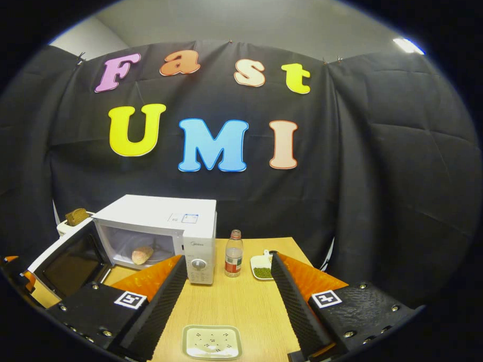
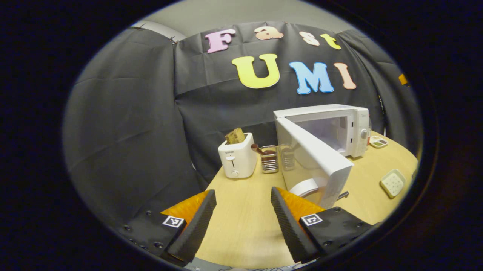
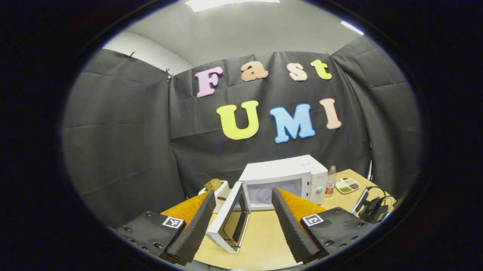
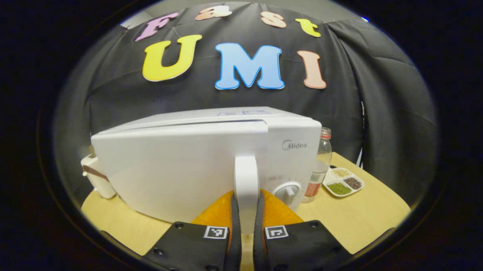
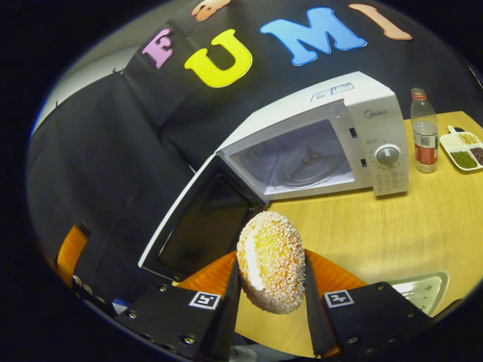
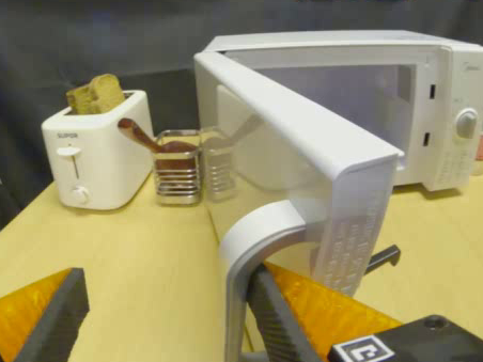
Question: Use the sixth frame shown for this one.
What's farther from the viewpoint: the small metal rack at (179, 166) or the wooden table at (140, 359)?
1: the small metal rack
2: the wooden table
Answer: 1

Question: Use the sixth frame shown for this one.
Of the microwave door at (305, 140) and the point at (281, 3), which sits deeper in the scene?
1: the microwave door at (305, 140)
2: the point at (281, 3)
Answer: 2

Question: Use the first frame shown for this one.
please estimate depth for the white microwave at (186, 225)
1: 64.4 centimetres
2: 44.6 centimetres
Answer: 2

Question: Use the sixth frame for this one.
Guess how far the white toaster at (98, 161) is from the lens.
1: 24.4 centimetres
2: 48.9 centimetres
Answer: 2

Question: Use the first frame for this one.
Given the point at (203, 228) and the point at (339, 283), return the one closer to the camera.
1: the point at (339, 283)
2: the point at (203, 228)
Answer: 1

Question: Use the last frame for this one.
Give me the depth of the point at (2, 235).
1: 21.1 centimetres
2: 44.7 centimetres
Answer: 2

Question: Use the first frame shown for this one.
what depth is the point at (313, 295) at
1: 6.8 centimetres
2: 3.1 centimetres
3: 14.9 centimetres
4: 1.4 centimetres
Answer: 1

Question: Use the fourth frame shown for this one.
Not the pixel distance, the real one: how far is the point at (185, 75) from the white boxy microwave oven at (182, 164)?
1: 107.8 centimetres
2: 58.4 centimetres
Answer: 2

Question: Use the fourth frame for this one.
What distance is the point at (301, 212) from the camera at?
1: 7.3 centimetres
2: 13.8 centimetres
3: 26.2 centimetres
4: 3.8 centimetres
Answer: 3

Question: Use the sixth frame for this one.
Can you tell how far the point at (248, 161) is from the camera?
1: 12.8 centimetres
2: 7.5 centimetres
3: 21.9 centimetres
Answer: 3

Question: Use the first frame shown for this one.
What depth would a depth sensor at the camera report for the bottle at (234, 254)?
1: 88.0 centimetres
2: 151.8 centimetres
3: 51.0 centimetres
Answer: 3

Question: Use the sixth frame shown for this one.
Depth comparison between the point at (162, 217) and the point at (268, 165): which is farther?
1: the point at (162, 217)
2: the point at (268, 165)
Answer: 1

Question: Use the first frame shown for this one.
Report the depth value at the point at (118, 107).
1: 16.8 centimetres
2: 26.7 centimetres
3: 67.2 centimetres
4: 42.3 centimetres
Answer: 3

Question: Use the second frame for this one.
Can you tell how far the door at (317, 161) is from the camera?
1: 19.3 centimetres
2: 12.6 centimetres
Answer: 2

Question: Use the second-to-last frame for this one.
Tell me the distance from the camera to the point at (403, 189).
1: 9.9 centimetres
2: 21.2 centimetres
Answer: 2

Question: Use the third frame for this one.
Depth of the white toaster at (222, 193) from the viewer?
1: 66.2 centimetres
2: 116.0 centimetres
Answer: 1

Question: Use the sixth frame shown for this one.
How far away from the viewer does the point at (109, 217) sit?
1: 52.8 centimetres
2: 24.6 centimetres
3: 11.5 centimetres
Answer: 1

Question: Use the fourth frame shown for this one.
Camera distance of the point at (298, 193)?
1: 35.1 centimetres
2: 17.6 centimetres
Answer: 2

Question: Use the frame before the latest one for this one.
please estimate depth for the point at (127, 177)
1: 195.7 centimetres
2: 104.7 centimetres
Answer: 2

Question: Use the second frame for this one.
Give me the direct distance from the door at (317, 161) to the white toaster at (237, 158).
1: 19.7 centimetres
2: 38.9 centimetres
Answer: 2

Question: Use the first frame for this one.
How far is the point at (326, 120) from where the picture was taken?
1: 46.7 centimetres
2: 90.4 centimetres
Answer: 2

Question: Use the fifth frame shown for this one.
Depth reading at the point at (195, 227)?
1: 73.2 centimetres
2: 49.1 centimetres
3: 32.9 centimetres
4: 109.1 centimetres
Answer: 3

